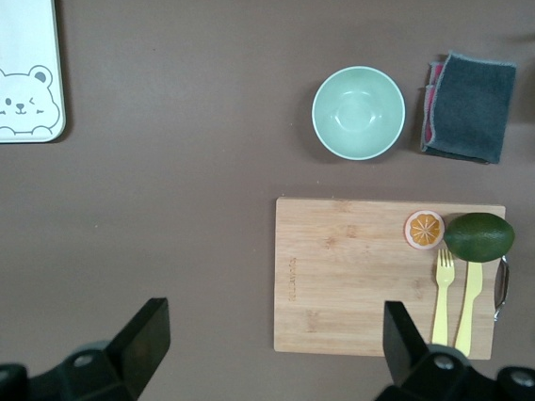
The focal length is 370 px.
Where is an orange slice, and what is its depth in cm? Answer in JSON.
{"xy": [424, 229], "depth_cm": 52.0}
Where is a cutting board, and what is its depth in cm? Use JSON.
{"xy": [346, 260], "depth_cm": 53.4}
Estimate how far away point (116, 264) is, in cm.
56.4
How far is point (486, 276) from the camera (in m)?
0.53
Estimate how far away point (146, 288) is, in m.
0.57
